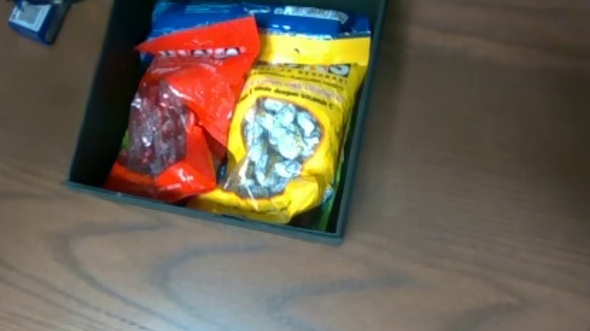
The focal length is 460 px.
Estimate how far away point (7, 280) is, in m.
0.41
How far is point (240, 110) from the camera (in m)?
0.34
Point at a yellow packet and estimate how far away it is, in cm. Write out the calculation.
Position in the image: (297, 101)
Edges: (251, 218), (329, 40)
Apparent size = √((329 - 251)² + (218 - 40)²) = 194 px
Actual size ≈ 14.3 cm
Depth = focal length × actual size / apparent size = 460 × 14.3 / 194 = 33.9 cm
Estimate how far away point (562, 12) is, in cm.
35.8
